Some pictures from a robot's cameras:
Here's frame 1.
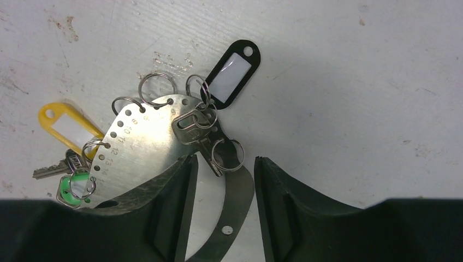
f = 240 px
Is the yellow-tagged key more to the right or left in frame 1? left
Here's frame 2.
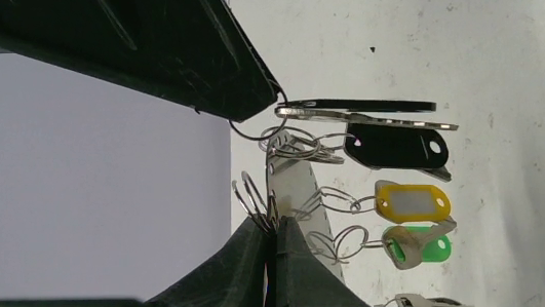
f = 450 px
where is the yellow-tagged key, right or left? right
